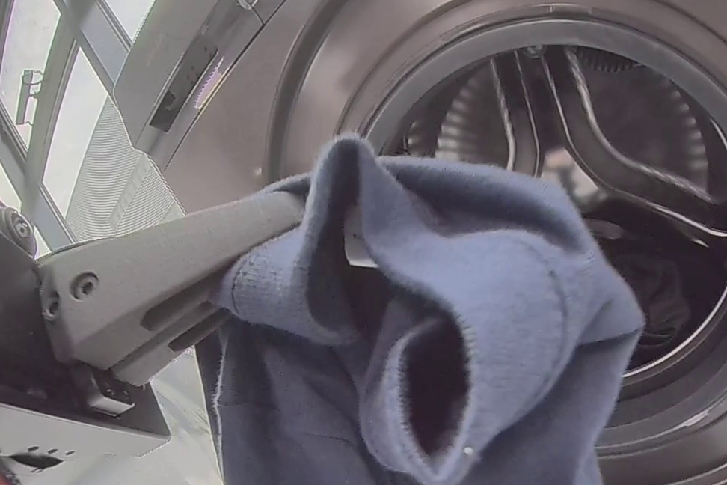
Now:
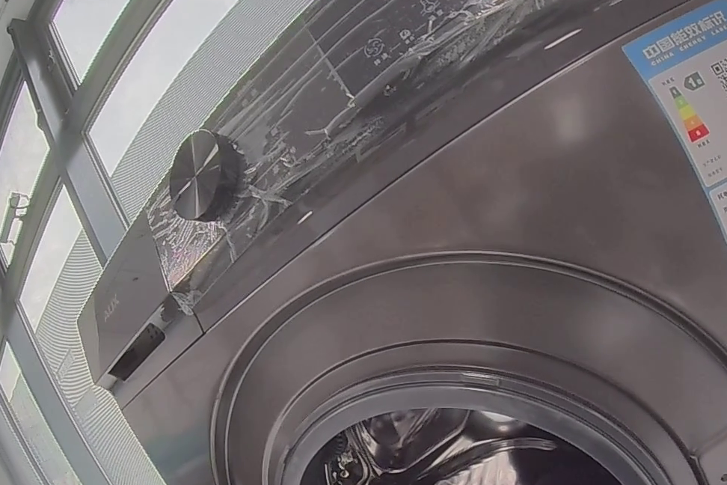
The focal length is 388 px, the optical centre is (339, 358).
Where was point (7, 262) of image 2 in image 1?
[26, 145]
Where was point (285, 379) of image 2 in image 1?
[354, 55]
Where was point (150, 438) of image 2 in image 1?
[195, 192]
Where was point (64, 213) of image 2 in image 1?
[83, 75]
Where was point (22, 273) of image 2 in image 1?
[43, 152]
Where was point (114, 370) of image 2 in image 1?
[156, 119]
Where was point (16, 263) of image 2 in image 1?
[36, 143]
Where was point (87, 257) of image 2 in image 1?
[115, 126]
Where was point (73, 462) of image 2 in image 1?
hidden
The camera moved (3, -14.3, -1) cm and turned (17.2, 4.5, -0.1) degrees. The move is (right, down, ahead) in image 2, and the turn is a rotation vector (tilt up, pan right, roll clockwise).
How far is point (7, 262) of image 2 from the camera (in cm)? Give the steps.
Match in image 1: (26, 145)
Lens distortion: too large to triangulate
Depth ≈ 204.7 cm
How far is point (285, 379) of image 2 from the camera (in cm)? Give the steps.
Match in image 1: (354, 55)
Lens distortion: too large to triangulate
Depth ≈ 27.9 cm
